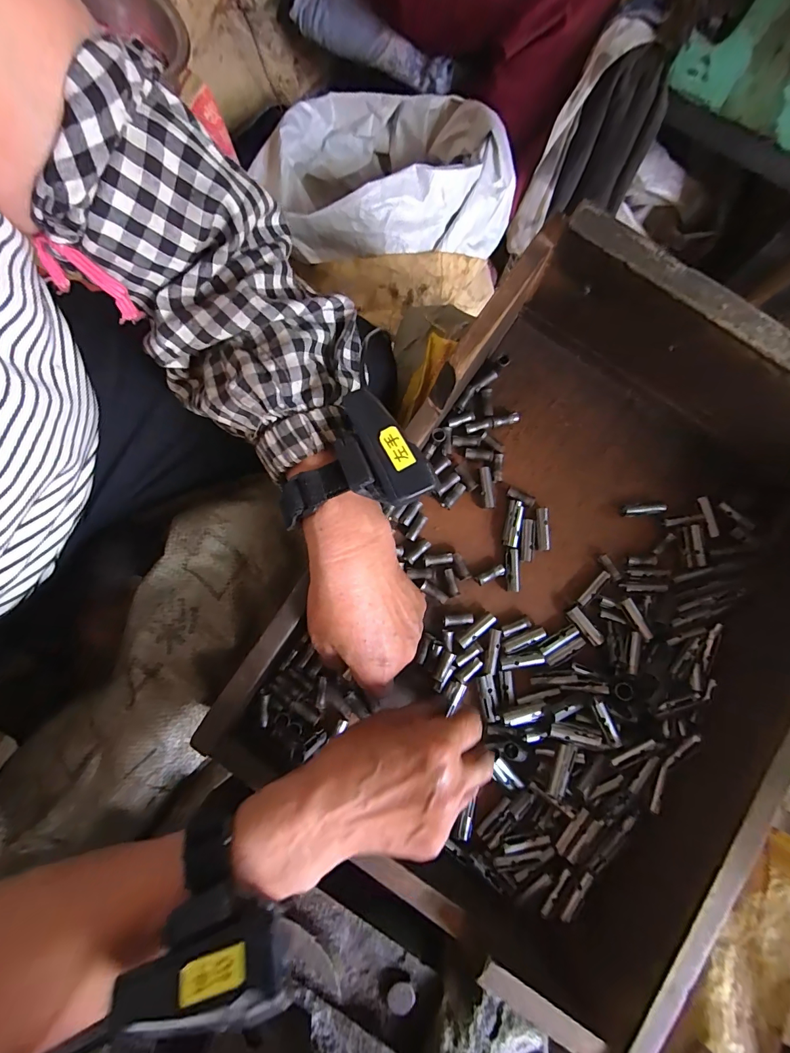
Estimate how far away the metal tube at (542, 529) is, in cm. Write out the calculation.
Opposite edges: (543, 507), (543, 551)
Actual size ≈ 3.9 cm
Size in the image = 551 − 507 = 44 px
Focal length ≈ 400 px
Distance = focal length × actual size / size in the image = 400 × 3.9 / 44 = 35.5 cm
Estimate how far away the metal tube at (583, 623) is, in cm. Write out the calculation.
Opposite edges: (570, 609), (601, 645)
Actual size ≈ 4.0 cm
Size in the image = √((601 − 570)² + (645 − 609)²) = 48 px
Distance = focal length × actual size / size in the image = 400 × 4.0 / 48 = 33.3 cm
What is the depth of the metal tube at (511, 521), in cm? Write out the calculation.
Opposite edges: (517, 500), (508, 549)
Actual size ≈ 4.3 cm
Size in the image = √((517 − 508)² + (549 − 500)²) = 50 px
Distance = focal length × actual size / size in the image = 400 × 4.3 / 50 = 34.4 cm
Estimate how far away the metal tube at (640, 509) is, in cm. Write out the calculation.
Opposite edges: (619, 511), (667, 509)
Actual size ≈ 4.3 cm
Size in the image = √((667 − 619)² + (511 − 509)²) = 48 px
Distance = focal length × actual size / size in the image = 400 × 4.3 / 48 = 35.8 cm
